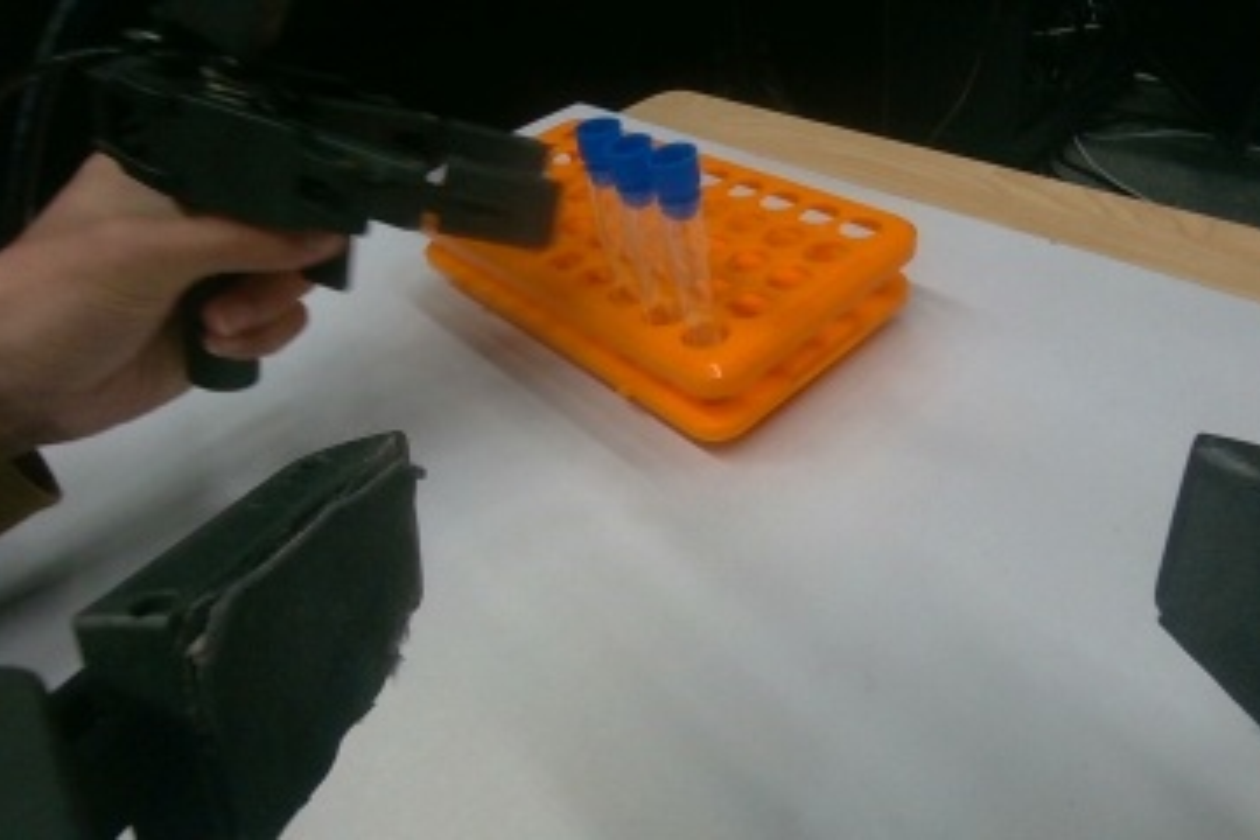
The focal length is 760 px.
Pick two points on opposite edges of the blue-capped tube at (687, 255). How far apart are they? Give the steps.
Actual span ≈ 6.8 cm
Edges: (672, 146), (700, 343)
Span in the image = √((700 - 672)² + (343 - 146)²) = 199 px
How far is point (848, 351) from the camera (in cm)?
33.2
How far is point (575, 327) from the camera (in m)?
0.321
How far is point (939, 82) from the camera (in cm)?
143.6
